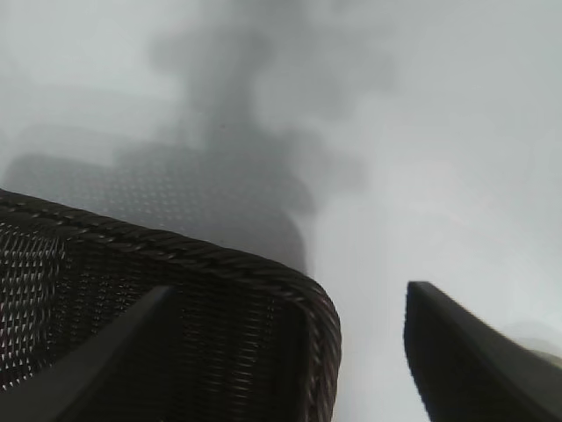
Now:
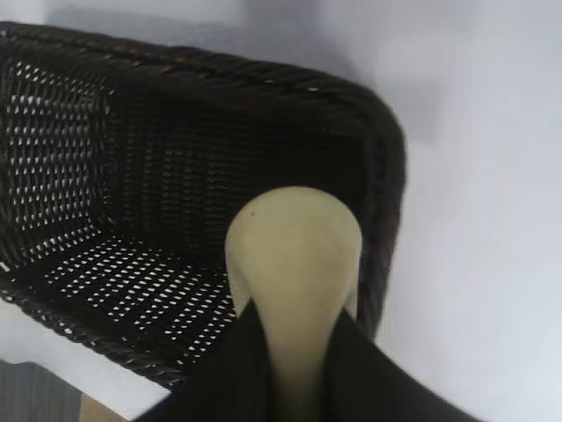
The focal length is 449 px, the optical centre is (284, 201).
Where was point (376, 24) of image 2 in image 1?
[314, 201]
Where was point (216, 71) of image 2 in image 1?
[184, 253]
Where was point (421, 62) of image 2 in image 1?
[352, 235]
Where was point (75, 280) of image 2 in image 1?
out of view
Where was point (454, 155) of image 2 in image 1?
[381, 314]
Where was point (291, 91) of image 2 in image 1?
[249, 277]
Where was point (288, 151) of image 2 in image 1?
[237, 304]
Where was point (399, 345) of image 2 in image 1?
out of view
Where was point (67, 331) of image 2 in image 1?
out of view
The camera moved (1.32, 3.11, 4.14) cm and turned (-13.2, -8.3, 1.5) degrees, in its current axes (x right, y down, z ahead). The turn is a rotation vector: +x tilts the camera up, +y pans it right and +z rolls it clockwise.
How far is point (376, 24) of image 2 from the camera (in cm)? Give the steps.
Match in image 1: (314, 201)
Lens distortion: small
Corrected for the turn = (314, 201) rotated by (13.2, 8.3, -1.5) degrees = (381, 93)
Parallax in y = 93 - 24 = 69 px
Pixels from centre = 93 - 201 = -108 px
Depth = (focal length · move down - pixels from centre · move ahead) / parallax = (449 · 3.11 - (-108) · 4.14) / 69 = (1396.39 - (-447.12)) / 69 = 1843.51 / 69 = 26.7 cm
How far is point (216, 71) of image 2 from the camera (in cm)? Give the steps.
Match in image 1: (184, 253)
Lens distortion: small
Corrected for the turn = (184, 253) rotated by (13.2, 8.3, -1.5) degrees = (251, 151)
Parallax in y = 151 - 71 = 80 px
Pixels from centre = 151 - 201 = -50 px
Depth = (focal length · move down - pixels from centre · move ahead) / parallax = (449 · 3.11 - (-50) · 4.14) / 80 = (1396.39 - (-207)) / 80 = 1603.39 / 80 = 20.0 cm
